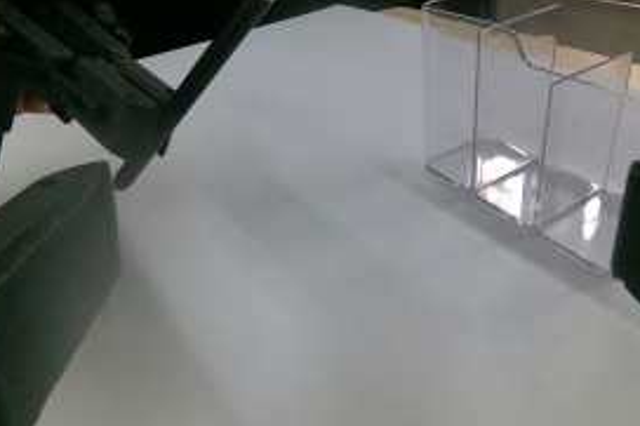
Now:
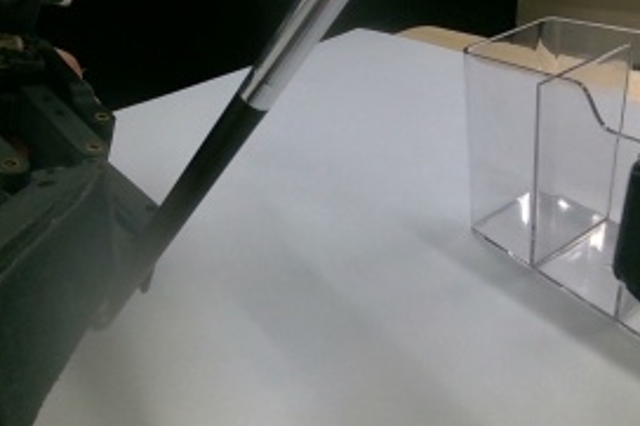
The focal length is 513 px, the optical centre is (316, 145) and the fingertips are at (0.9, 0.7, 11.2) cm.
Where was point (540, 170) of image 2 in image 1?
[479, 113]
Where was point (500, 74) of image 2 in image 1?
[450, 25]
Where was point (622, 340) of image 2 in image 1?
[538, 245]
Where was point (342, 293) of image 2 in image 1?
[312, 209]
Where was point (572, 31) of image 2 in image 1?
out of view
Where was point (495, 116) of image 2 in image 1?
[446, 63]
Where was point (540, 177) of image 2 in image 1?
[479, 120]
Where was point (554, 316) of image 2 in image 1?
[486, 230]
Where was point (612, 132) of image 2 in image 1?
[535, 68]
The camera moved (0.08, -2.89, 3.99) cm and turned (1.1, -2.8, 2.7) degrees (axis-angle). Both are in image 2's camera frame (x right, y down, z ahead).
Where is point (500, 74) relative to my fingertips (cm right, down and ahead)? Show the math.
In image 1: (450, 25)
Lens distortion: small
Without the rotation = (450, 25) rotated by (-1.1, 2.8, -2.7) degrees = (471, 27)
Shift in y = 27 - 74 = -47 px
Pixels from centre = 27 - 145 = -118 px
Depth = (focal length * move down - pixels from centre * move ahead) / shift = (513 * (-2.89) - (-118) * 3.99) / (-47) = (-1482.57 - (-470.82)) / (-47) = -1011.75 / (-47) = 21.5 cm
Right of the camera = (x - centre x) * depth / focal length = (500 - 316) * 21.5 / 513 = 7.7 cm
Down from the camera = (y - centre y) * depth / focal length = (74 - 145) * 21.5 / 513 = -3.0 cm
Offset = (right, down, depth) - fingertips = (7.7, -3.0, 21.5) - (0.9, 0.7, 11.2) = (6.8, -3.7, 10.3) cm
Between the fingers? no
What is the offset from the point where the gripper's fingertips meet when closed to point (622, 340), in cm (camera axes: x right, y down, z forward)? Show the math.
In image 1: (538, 245)
Lens distortion: small
Without the rotation = (538, 245) rotated by (-1.1, 2.8, -2.7) degrees = (574, 246)
Shift in y = 246 - 340 = -94 px
Pixels from centre = 246 - 145 = 101 px
Depth = (focal length * move down - pixels from centre * move ahead) / shift = (513 * (-2.89) - 101 * 3.99) / (-94) = (-1482.57 - 402.99) / (-94) = -1885.56 / (-94) = 20.1 cm
Right of the camera = (x - centre x) * depth / focal length = (622 - 316) * 20.1 / 513 = 12.0 cm
Down from the camera = (y - centre y) * depth / focal length = (340 - 145) * 20.1 / 513 = 7.6 cm
Offset = (right, down, depth) - fingertips = (12.0, 7.6, 20.1) - (0.9, 0.7, 11.2) = (11.1, 6.9, 8.9) cm
Between the fingers? no
